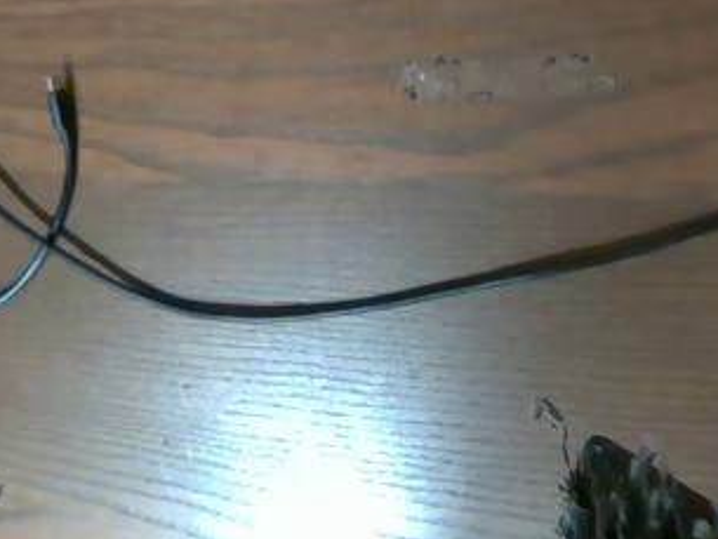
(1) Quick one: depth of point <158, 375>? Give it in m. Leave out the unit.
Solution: 0.37
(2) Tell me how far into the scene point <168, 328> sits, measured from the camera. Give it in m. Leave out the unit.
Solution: 0.36
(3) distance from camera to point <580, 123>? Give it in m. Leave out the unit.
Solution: 0.31
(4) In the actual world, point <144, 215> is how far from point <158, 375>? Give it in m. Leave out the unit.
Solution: 0.08
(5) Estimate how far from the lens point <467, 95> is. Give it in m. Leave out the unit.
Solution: 0.32
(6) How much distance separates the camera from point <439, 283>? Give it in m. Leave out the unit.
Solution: 0.33
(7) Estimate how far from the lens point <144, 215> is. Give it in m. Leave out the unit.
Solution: 0.35
